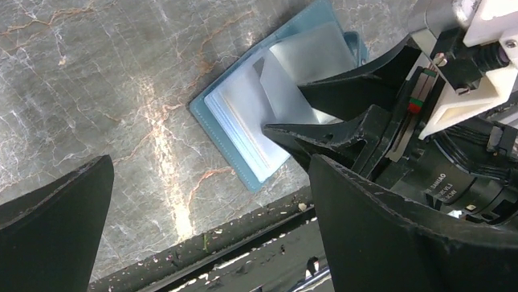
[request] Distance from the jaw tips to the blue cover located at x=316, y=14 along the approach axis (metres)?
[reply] 0.193 m forward.
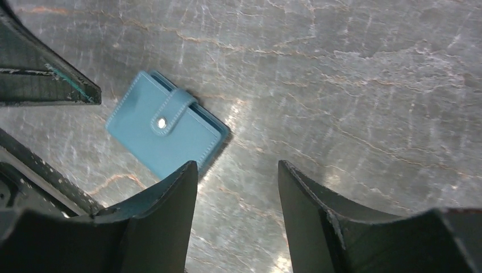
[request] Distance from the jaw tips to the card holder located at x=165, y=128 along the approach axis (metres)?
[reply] 0.065 m forward.
